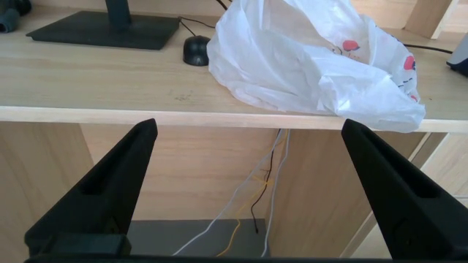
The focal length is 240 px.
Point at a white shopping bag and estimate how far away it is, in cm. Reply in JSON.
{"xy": [314, 59], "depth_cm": 19.8}
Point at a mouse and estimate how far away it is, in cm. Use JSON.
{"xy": [195, 50], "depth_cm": 35.8}
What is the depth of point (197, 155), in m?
0.856
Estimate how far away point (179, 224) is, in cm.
104.0
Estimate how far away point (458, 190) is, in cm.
37.5
